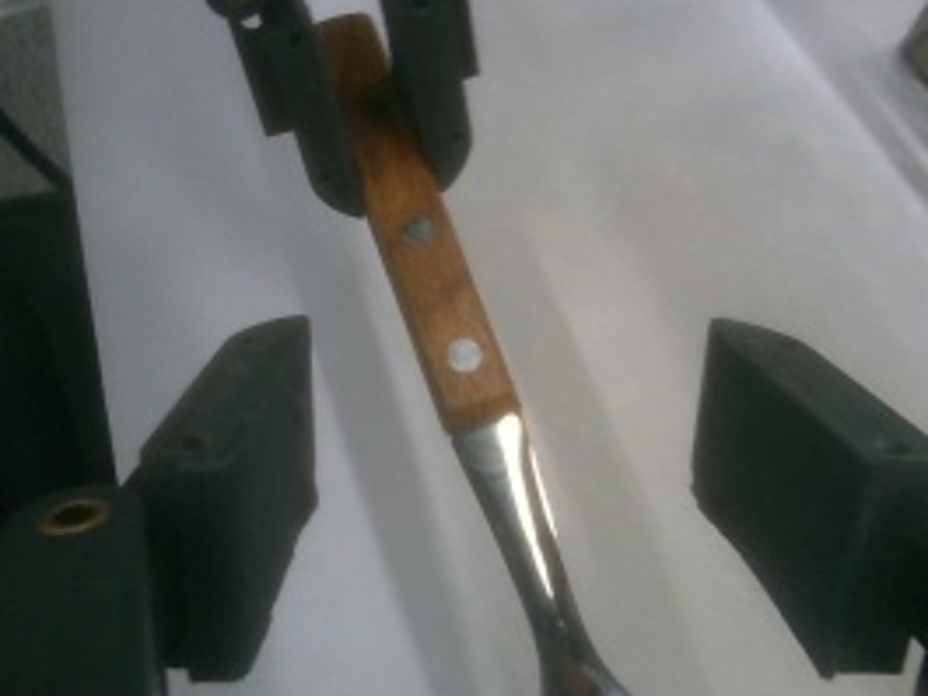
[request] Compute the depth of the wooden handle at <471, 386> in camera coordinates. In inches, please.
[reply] 4.9 inches
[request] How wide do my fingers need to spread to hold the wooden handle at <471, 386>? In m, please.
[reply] 0.013 metres
